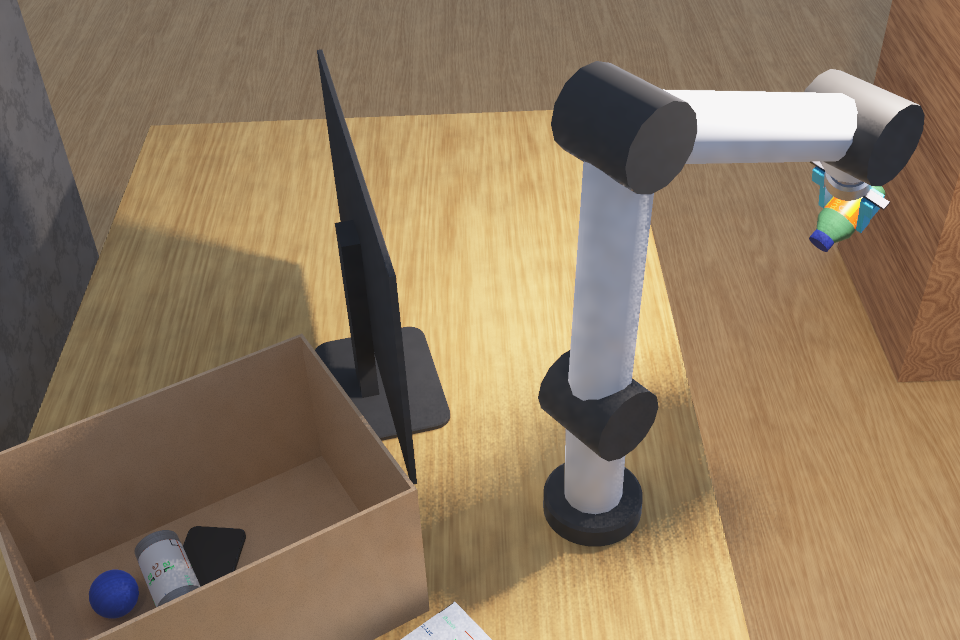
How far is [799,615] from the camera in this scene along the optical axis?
80.86 inches

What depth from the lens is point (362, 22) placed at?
3.985m

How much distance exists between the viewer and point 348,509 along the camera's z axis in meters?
1.444

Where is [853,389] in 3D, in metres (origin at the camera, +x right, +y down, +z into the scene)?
(0.841, 0.156, 2.497)

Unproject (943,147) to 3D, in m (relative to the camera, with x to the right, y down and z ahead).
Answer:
(0.923, -0.344, 2.210)

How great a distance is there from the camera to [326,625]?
123.4cm

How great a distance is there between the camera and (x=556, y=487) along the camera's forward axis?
1420mm

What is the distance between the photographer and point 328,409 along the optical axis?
54.55 inches

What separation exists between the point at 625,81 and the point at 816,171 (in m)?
0.436

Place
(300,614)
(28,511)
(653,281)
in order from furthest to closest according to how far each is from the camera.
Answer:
1. (653,281)
2. (28,511)
3. (300,614)

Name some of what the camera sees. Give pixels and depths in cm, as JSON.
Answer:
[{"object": "monitor", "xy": [375, 311], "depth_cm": 140.7}]

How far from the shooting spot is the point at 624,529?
1381 mm

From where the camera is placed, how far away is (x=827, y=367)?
255.4 centimetres

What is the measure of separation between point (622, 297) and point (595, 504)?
327 millimetres

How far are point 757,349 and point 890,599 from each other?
0.709 meters

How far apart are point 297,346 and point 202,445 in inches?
6.83

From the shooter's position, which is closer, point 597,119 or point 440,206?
point 597,119

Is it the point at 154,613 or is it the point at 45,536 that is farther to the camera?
the point at 45,536
